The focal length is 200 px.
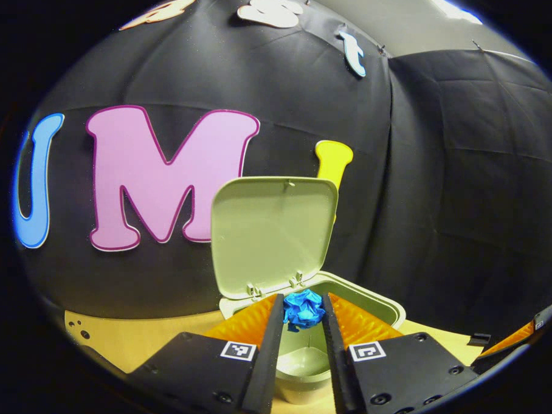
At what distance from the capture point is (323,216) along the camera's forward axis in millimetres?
284

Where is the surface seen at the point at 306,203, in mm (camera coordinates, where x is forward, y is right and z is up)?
(261, 42, 5)

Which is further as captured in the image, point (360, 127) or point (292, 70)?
point (360, 127)

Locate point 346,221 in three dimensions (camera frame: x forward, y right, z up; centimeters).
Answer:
(61.8, 23.4, -5.6)

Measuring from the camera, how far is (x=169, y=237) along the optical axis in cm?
34.6

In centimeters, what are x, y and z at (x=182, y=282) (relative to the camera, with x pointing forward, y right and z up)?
(38.5, -22.3, -19.6)

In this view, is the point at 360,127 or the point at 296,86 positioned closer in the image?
the point at 296,86

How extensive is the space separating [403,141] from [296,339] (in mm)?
879

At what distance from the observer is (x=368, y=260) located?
80.3 cm

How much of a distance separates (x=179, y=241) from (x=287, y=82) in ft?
1.569

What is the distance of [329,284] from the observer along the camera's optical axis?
0.301m

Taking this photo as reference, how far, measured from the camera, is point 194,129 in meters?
0.321

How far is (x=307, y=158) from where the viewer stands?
47.1 centimetres

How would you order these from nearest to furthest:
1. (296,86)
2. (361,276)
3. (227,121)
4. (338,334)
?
(338,334) → (227,121) → (296,86) → (361,276)

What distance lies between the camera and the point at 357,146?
0.557 metres

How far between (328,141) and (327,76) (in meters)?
0.241

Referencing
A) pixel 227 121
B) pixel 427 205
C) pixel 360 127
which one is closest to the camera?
pixel 227 121

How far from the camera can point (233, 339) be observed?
7.4 cm

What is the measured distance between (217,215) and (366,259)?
0.800 metres

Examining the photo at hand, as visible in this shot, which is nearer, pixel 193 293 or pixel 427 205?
pixel 193 293

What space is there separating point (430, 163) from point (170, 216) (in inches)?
36.09

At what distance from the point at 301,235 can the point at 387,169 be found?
2.090 feet

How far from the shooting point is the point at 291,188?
0.242 m
